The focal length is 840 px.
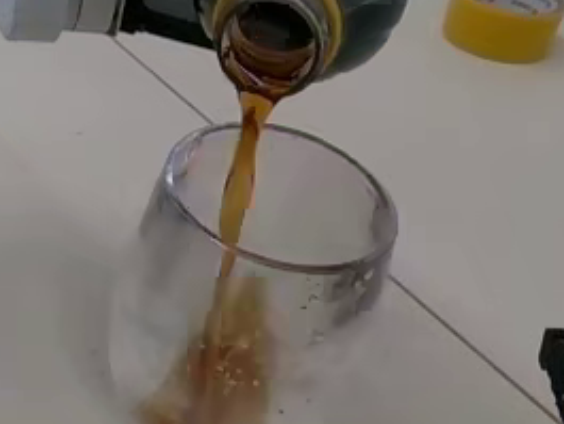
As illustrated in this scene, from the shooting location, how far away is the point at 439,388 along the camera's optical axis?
385 millimetres

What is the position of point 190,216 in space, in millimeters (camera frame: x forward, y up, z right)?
(186, -1, -21)

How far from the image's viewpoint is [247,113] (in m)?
0.196

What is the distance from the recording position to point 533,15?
64.3 cm

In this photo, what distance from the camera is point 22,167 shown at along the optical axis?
1.529ft

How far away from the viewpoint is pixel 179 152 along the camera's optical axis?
0.636 ft

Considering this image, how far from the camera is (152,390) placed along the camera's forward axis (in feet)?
0.697

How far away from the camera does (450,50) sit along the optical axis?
0.667 m

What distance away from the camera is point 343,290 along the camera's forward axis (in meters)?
0.190

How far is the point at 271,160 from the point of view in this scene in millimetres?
202
